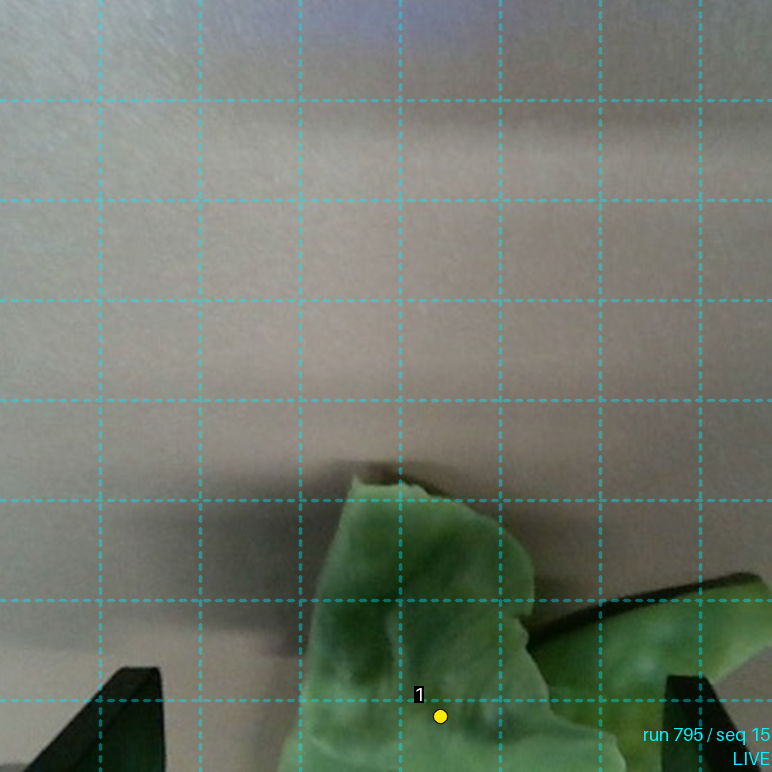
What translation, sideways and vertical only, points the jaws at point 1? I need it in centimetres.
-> Right: 0.5 cm, up: 0.5 cm
